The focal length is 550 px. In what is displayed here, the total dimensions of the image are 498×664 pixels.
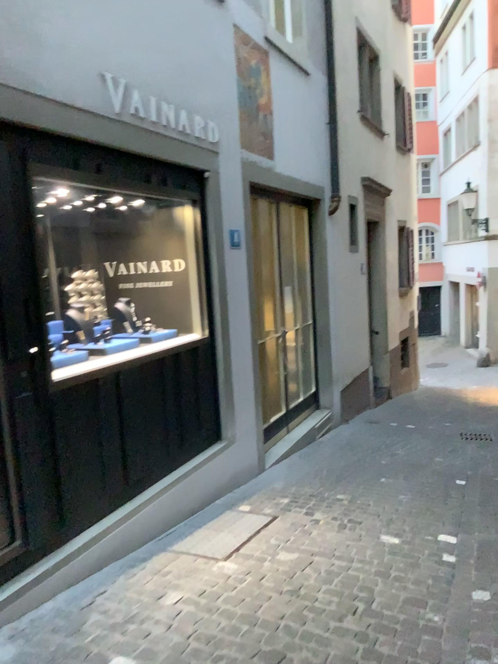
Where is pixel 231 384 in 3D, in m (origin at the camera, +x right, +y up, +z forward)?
(-0.14, -0.48, 4.50)

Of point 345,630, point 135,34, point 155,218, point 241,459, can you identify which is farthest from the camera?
point 241,459

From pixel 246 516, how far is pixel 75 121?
9.01 feet

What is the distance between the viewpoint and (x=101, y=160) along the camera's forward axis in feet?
10.4

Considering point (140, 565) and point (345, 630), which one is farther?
point (140, 565)

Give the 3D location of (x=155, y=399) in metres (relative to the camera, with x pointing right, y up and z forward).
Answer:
(-0.61, -0.49, 3.66)

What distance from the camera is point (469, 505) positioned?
4176 millimetres

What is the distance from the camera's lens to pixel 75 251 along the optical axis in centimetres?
461

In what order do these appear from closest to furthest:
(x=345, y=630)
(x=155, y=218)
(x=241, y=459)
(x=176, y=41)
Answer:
(x=345, y=630) < (x=176, y=41) < (x=155, y=218) < (x=241, y=459)

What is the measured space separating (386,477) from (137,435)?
2.42m

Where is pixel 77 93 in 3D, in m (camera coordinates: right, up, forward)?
(-0.88, 1.20, 2.87)

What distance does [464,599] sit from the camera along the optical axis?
2.76m

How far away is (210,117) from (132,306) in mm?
1582

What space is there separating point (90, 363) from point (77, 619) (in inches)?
50.6

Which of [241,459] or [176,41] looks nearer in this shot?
[176,41]

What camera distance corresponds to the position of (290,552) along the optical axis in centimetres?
323

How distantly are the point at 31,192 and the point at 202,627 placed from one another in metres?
2.15

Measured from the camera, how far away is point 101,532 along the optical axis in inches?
121

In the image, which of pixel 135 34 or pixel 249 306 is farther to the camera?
pixel 249 306

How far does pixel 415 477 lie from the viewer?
191 inches

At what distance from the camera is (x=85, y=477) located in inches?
120

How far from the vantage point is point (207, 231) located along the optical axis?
4262 mm

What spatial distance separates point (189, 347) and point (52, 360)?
3.72ft
